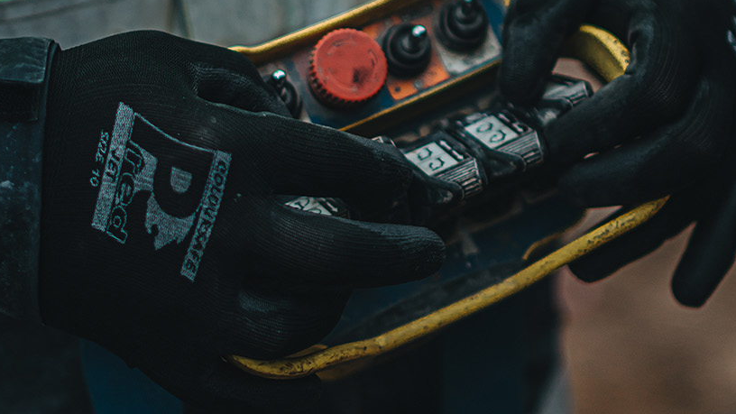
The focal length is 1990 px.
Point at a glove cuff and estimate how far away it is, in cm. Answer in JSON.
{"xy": [6, 172], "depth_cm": 75.2}
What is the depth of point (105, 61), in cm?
76.4
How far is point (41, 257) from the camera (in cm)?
75.5
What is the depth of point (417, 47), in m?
0.841
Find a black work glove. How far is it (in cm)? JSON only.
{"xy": [206, 214], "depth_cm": 74.5}
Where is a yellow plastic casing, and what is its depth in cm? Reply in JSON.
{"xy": [541, 252], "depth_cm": 84.1}
